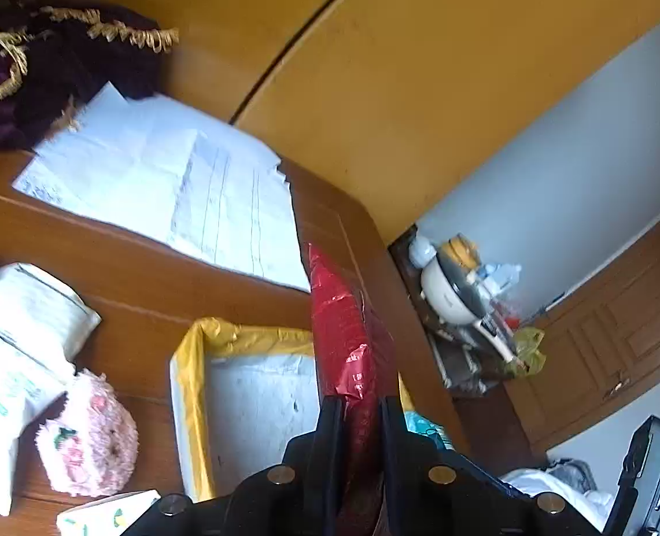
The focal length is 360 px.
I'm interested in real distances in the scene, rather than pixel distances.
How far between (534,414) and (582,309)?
936 millimetres

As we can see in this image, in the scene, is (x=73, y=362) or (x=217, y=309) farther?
(x=217, y=309)

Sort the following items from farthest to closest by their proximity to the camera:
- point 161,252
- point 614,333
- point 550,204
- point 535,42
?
point 614,333, point 550,204, point 535,42, point 161,252

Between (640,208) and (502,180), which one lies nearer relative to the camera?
(502,180)

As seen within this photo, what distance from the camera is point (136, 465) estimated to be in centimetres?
14.9

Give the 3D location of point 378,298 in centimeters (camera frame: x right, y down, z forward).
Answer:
(6.1, 3.8, 45.3)

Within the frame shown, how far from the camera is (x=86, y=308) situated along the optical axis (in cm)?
17.8

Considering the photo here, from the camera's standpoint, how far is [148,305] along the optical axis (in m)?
0.23

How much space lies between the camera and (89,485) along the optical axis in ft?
0.35

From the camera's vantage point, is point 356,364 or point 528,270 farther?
point 528,270

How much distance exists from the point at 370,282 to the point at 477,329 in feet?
2.96

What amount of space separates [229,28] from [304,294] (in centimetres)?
38.1

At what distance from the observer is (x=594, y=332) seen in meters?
2.16

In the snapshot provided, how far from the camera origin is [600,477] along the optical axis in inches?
68.18

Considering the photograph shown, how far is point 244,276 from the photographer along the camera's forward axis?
312 millimetres

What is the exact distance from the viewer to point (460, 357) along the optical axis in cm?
171.7

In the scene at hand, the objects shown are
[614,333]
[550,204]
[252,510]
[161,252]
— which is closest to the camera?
[252,510]

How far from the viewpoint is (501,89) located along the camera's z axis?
52.7 centimetres

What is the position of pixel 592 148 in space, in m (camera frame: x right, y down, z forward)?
(1.300, -0.667, 1.390)

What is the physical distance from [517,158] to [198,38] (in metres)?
1.43

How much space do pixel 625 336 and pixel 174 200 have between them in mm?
2918

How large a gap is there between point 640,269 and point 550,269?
909 millimetres

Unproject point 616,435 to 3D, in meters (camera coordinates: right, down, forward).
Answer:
(2.098, 1.165, 1.771)
